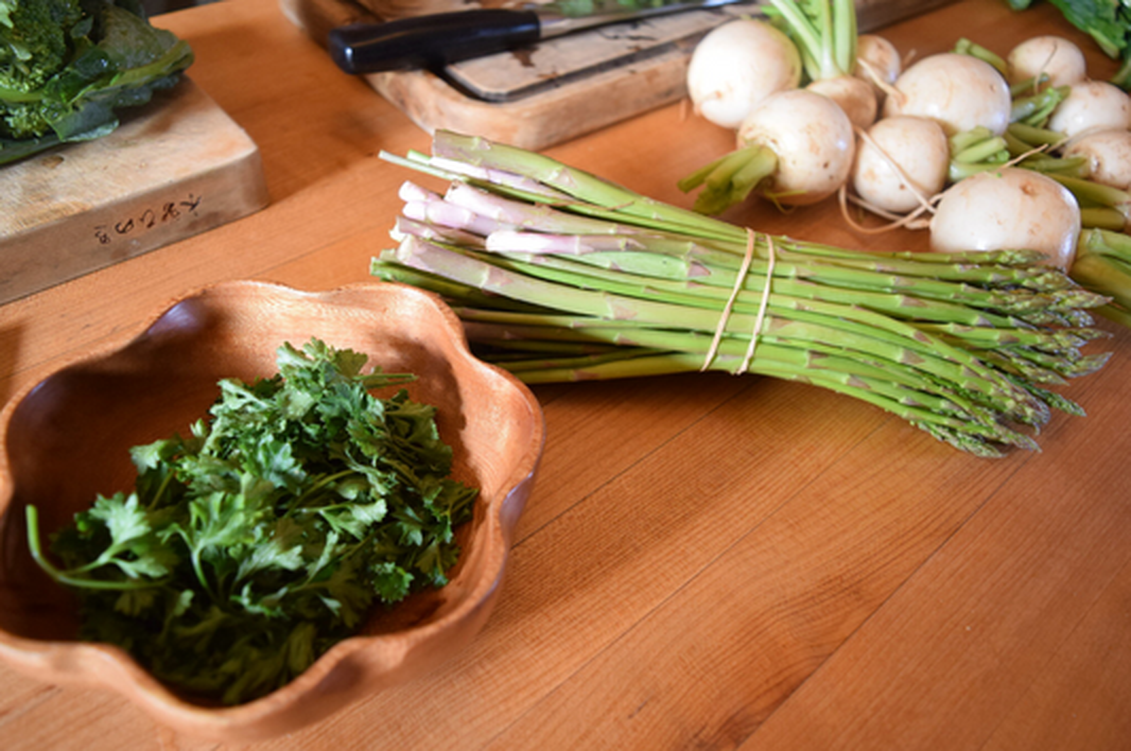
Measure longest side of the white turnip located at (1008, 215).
5.7cm
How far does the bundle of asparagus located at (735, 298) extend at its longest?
25.1cm
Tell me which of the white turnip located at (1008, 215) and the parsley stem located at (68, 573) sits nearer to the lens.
The parsley stem
